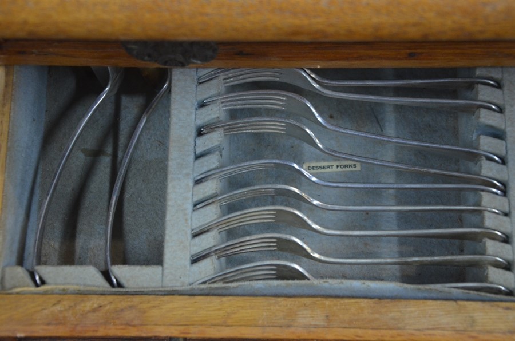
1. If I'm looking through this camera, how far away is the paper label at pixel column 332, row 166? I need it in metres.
0.484 meters
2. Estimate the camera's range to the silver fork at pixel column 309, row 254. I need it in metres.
0.438 meters
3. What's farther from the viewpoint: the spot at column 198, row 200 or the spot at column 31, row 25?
the spot at column 198, row 200
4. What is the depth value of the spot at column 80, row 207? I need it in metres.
0.494 meters
